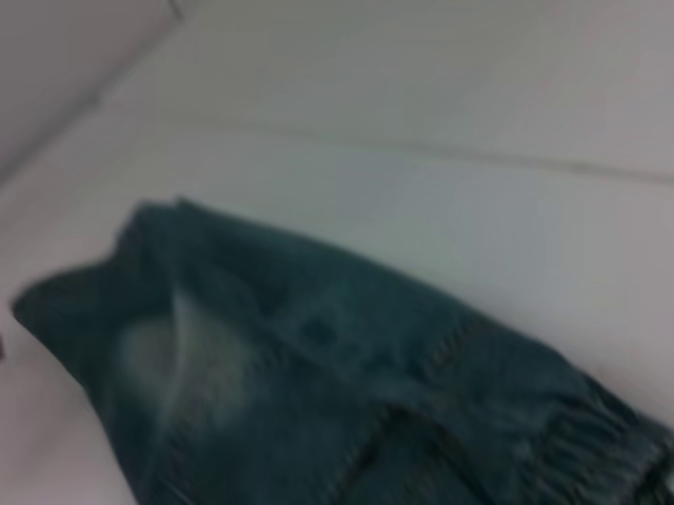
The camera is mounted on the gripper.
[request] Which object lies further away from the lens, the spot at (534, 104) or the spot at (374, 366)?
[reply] spot at (534, 104)
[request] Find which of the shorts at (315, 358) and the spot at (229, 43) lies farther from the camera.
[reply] spot at (229, 43)
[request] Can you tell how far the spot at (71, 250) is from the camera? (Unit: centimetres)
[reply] 67.2
